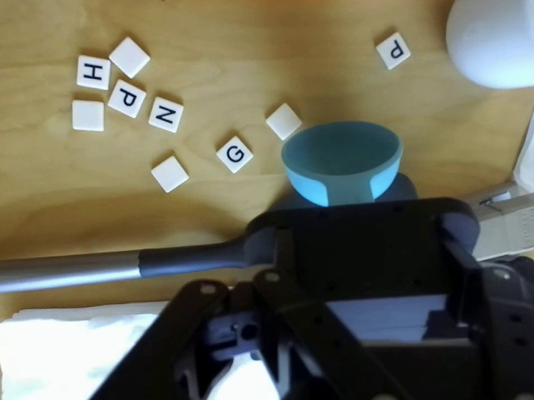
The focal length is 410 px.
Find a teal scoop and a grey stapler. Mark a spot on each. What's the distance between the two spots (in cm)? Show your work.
Teal scoop: pixel (341, 161), depth ≈ 21.0 cm
Grey stapler: pixel (513, 221), depth ≈ 25.8 cm
Difference across the image ≈ 12.0 cm
Depth difference = 25.8 - 21.0 = 4.8 cm
Distance = √(difference across the image² + depth difference²) = √(12.0² + 4.8²) = 12.9 cm
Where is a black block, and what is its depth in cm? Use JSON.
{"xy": [369, 245], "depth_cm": 14.5}
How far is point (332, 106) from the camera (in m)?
0.284
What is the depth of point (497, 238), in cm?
26.0
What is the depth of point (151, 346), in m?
0.092
